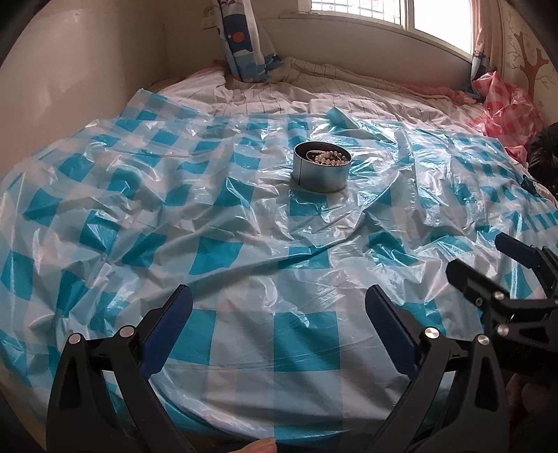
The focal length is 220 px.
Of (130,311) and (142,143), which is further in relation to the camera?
(142,143)

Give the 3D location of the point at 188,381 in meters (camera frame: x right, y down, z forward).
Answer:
(-0.080, 0.139, 0.144)

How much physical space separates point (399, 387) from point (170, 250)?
292mm

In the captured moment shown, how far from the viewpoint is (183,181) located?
335 millimetres

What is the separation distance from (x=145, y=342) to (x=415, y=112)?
1.007 metres

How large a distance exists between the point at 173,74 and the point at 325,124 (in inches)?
40.41

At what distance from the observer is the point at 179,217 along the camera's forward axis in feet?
0.899

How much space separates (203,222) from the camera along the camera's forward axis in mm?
275

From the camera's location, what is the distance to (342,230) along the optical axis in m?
0.271

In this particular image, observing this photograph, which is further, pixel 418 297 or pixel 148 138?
pixel 148 138

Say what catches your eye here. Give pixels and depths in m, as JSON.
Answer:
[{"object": "tin", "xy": [321, 167], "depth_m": 0.311}]

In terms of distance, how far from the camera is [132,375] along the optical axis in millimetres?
42

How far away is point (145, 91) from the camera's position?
46.3cm

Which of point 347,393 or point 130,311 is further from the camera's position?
point 130,311

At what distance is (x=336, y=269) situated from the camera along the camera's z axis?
0.730ft

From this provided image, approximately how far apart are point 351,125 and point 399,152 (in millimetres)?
168

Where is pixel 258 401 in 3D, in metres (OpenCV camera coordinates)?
(-0.015, 0.145, 0.134)

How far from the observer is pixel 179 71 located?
90.4 centimetres
